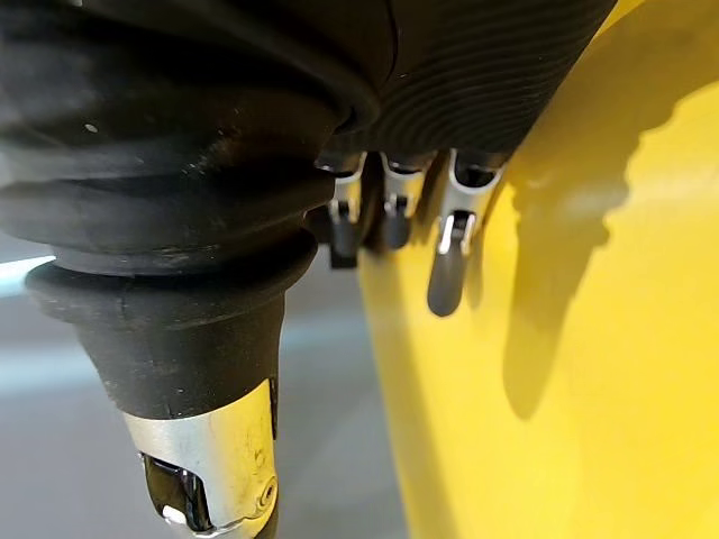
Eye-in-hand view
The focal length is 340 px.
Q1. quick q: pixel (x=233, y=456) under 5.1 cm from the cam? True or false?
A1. false

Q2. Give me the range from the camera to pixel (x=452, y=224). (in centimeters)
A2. 14.3 cm

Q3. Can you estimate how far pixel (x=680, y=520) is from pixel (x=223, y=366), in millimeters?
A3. 123 mm

